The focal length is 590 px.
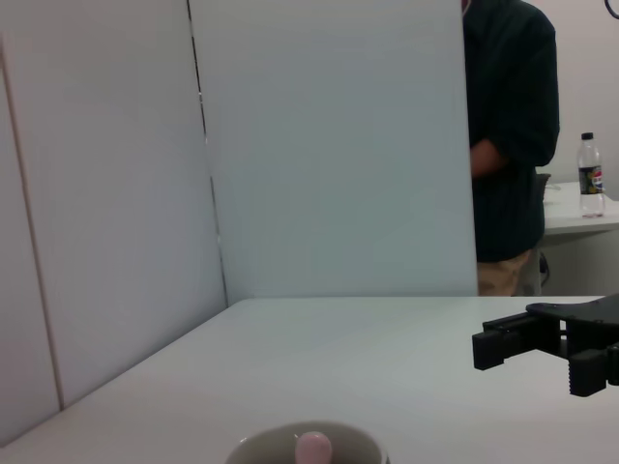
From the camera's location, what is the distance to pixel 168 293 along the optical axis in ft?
2.51

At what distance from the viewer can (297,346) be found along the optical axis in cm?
69.1

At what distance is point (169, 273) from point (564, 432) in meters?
0.50

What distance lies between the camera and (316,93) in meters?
0.83

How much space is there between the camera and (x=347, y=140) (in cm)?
83.4

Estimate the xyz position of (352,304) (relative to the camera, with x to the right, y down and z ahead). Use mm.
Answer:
(71, 100, 843)

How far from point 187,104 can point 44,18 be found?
27.2 cm

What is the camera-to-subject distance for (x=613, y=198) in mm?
2120

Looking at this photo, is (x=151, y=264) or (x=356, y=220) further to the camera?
(x=356, y=220)

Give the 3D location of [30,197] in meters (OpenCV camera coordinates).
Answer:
(-0.248, -0.034, 0.541)

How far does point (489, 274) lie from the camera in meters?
1.45

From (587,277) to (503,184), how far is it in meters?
0.96

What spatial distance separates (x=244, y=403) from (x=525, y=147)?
1068mm

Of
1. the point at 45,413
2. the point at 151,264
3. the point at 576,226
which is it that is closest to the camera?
the point at 45,413

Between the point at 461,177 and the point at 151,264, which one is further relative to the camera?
the point at 461,177

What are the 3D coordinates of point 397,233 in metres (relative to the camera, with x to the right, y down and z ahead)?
(0.135, -0.002, 0.844)

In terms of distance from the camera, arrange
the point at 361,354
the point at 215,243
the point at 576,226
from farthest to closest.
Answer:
the point at 576,226 → the point at 215,243 → the point at 361,354

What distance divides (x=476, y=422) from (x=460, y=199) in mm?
406

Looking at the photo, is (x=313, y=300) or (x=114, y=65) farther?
(x=313, y=300)

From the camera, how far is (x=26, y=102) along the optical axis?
54.3 cm

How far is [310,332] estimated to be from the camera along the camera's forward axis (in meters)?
0.74

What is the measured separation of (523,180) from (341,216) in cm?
75.9

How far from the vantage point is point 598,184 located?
160.5 centimetres
